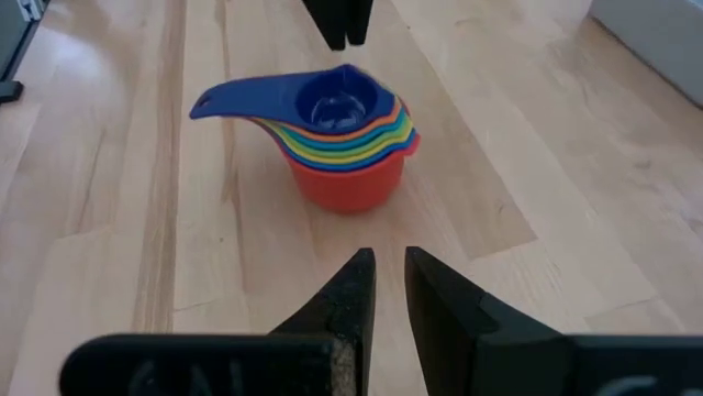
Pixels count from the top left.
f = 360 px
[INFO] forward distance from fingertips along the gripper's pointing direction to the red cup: 11.0 cm
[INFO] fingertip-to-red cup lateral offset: left by 1.5 cm
